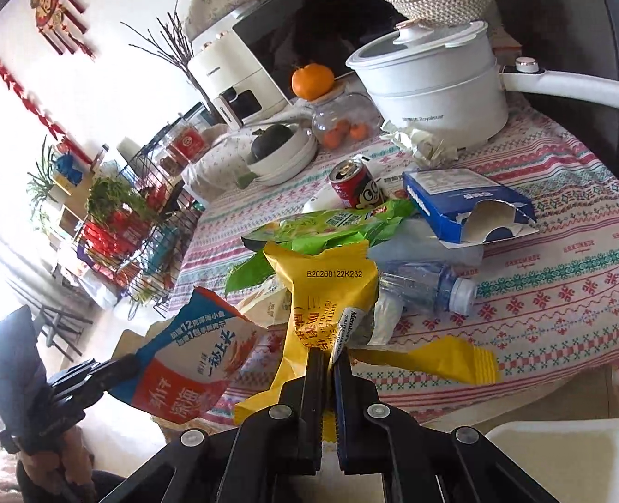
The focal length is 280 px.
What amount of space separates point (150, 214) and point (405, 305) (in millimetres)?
686

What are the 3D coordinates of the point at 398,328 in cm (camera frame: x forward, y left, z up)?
(26.8, -8.9, -7.6)

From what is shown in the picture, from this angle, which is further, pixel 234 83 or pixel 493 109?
pixel 234 83

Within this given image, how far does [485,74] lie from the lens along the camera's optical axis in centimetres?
27.2

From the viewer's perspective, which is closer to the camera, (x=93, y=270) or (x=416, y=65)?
(x=416, y=65)

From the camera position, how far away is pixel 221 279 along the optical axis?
50.7cm

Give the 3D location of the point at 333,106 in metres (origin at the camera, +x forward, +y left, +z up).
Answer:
(0.501, -0.043, 0.282)

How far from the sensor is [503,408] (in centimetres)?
22.0

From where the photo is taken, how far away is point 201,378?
0.724 feet

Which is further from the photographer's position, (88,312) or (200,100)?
(88,312)

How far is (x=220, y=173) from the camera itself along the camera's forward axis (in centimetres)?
82.7

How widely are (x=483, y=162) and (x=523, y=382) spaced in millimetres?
297

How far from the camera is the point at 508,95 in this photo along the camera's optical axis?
40.2 cm

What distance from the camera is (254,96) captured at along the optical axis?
68.9 cm

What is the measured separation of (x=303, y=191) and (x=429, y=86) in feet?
1.019

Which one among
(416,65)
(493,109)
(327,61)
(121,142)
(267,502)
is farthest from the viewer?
(121,142)

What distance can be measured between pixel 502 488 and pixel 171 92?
4.438ft

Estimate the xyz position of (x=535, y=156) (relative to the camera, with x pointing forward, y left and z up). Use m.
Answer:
(0.286, -0.306, 0.144)

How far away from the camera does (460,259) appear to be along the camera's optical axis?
0.810 feet

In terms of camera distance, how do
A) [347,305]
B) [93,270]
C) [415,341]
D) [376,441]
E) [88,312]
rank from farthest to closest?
[88,312]
[93,270]
[415,341]
[347,305]
[376,441]

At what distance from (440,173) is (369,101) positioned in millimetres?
271

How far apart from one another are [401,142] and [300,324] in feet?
1.015

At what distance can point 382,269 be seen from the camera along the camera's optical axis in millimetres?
253
